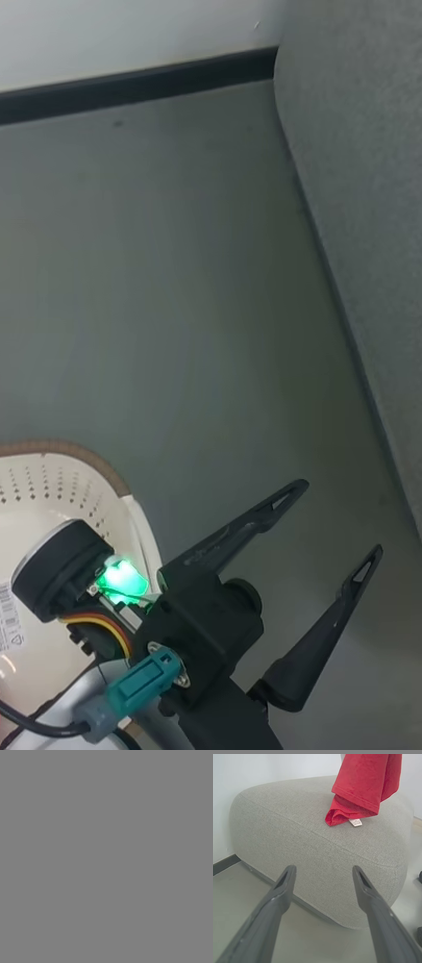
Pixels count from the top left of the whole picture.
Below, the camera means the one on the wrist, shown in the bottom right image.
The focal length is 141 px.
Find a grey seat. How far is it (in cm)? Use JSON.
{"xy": [322, 840], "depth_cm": 33.5}
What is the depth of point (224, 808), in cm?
46.1
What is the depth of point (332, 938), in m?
0.488
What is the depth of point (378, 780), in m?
0.306
